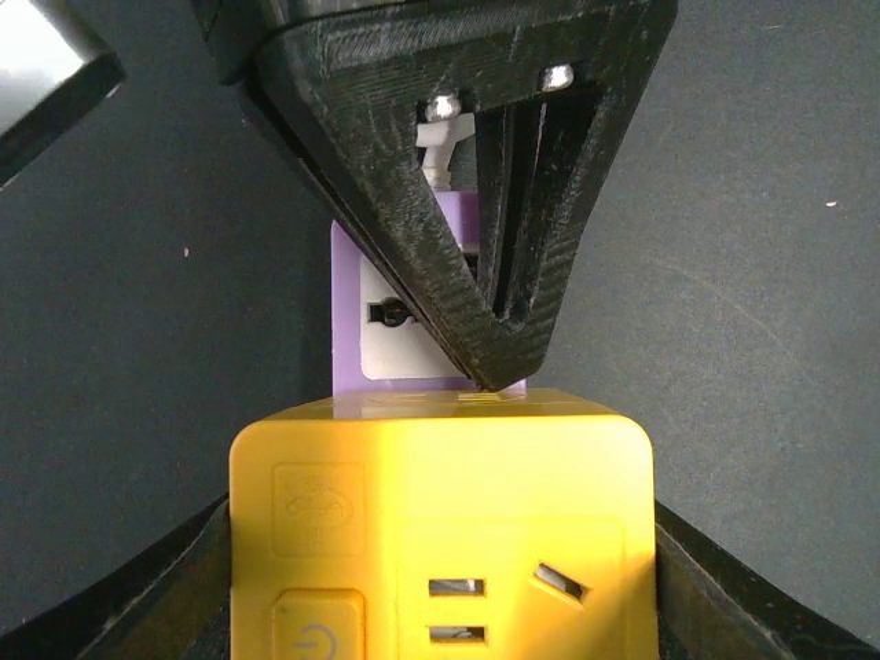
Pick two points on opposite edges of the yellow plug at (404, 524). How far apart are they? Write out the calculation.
Physical span ≈ 6.1 cm
Opposite edges: (233, 524), (652, 524)
Apparent span = 652 − 233 = 419 px
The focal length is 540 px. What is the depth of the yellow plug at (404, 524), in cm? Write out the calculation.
Distance from the camera = focal length × physical span / apparent span = 540 × 6.1 / 419 = 7.9 cm
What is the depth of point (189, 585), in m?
0.069
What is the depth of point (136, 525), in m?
0.168
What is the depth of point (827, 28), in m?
0.166
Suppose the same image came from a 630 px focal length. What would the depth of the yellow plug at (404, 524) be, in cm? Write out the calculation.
Distance from the camera = focal length × physical span / apparent span = 630 × 6.1 / 419 = 9.2 cm
